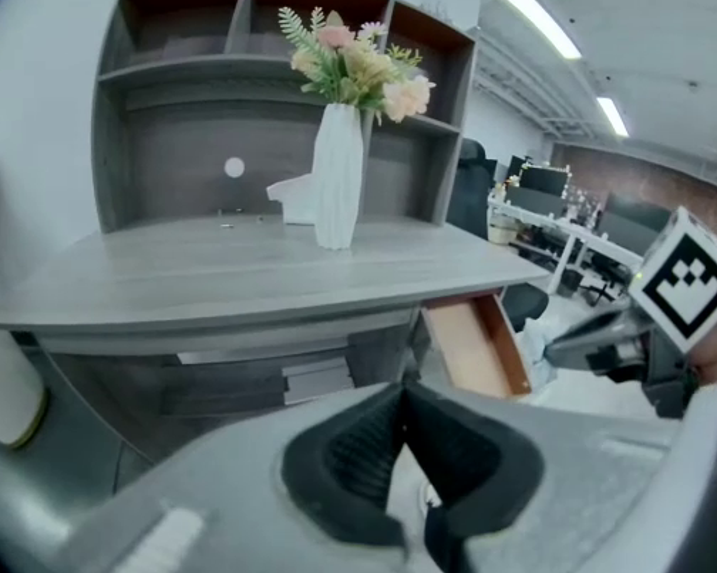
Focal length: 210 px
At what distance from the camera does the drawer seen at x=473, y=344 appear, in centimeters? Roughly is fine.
Maybe 38 centimeters.
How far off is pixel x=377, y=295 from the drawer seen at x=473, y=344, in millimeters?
Best guess: 277 millimeters.
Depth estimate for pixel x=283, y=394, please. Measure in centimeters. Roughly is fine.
57 centimeters, roughly.
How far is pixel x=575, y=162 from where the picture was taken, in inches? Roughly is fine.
Maybe 110 inches.
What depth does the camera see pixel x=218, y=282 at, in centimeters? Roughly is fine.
Looks like 23 centimeters.
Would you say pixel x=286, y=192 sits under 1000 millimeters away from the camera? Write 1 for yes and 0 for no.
1
